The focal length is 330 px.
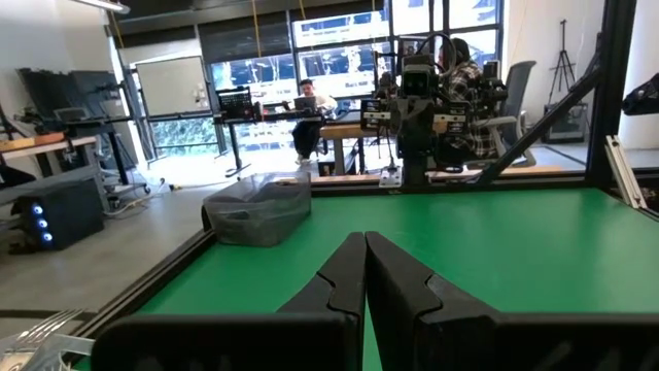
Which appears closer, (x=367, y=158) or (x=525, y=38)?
(x=367, y=158)

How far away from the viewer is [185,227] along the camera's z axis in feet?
10.192

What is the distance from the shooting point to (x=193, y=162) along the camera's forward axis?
4688 mm

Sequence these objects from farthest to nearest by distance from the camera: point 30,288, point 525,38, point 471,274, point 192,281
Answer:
point 525,38, point 30,288, point 192,281, point 471,274

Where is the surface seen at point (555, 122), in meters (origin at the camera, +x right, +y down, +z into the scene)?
(0.434, -0.130, 0.644)

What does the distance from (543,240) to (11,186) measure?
405.0 cm

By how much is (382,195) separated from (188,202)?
3.572m

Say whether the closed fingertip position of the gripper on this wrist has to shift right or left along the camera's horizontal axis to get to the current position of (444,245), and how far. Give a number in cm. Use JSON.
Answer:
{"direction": "right", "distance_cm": 15.9}

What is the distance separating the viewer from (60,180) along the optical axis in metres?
3.087

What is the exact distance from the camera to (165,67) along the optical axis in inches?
172.02

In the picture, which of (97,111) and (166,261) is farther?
(97,111)

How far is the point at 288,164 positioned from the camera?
4.180 metres

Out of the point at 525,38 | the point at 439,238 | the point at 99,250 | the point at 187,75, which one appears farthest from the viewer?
the point at 187,75

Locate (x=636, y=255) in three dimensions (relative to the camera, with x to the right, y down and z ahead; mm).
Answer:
(395, 86, 428)

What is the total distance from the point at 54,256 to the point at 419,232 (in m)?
3.420

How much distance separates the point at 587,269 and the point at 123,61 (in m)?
5.423

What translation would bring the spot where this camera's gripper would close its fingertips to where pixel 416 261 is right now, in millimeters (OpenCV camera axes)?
(10, -1, -28)

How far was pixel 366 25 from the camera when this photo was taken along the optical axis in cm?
404.7

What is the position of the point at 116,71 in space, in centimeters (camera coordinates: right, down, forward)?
(-285.1, -154.8, 436.1)

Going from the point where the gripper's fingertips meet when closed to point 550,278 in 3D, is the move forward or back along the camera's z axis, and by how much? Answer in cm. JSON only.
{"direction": "forward", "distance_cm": 28.9}

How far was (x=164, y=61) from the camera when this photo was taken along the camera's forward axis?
4351 mm

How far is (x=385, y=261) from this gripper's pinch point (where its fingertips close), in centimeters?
2.7

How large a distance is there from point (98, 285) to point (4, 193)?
1.435m

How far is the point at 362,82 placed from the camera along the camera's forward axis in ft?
13.825

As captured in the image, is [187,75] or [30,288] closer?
[30,288]

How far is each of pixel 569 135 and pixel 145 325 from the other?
499.4 centimetres

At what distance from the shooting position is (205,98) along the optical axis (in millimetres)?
4433
